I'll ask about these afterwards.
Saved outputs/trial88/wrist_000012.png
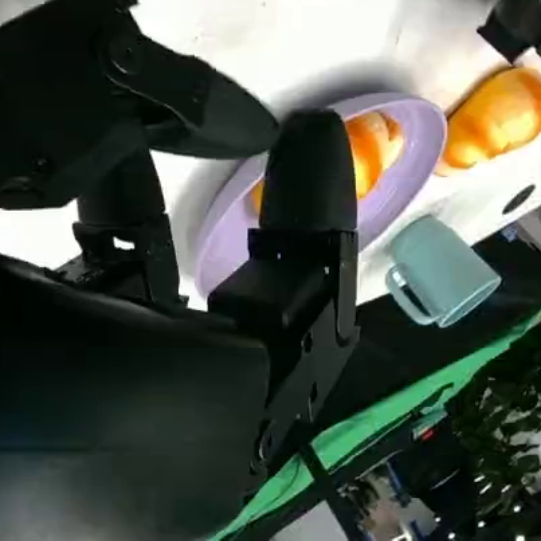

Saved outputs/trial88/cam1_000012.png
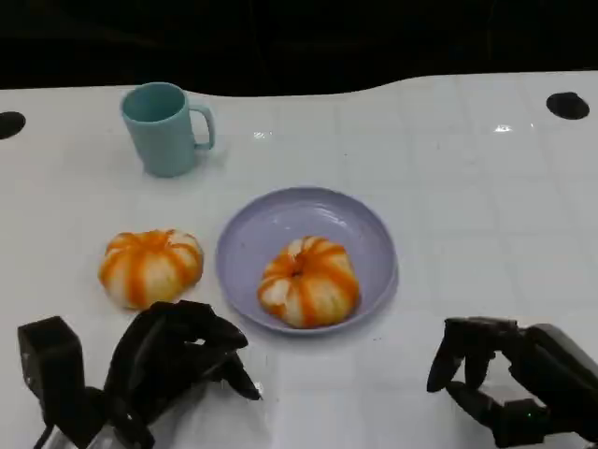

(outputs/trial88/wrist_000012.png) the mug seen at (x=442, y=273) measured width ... 11.1 cm.
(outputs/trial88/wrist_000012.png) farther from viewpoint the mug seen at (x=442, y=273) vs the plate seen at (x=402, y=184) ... The mug.
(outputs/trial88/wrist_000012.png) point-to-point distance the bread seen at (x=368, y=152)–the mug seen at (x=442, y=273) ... 26.7 cm.
